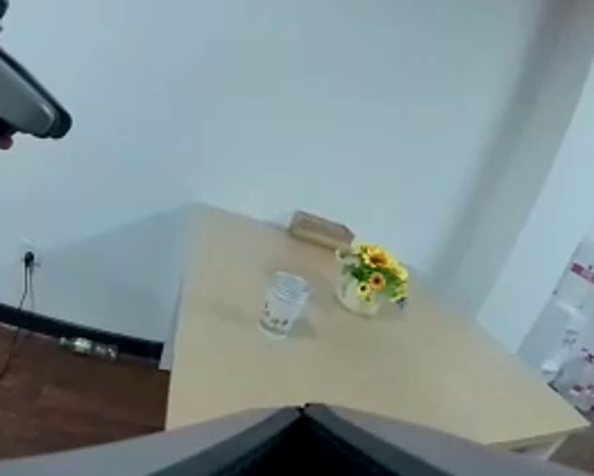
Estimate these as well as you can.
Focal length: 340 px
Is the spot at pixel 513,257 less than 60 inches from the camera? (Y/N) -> Y
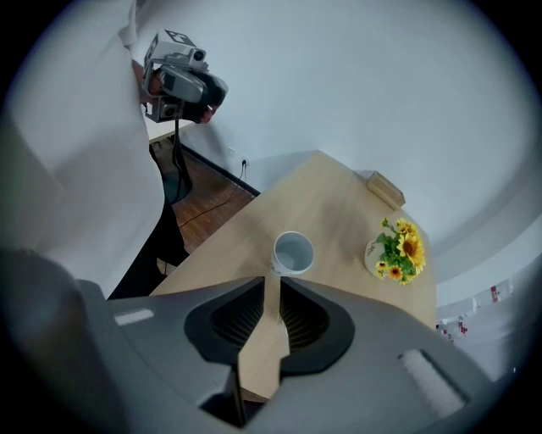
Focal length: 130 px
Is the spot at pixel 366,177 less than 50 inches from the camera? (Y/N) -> Y
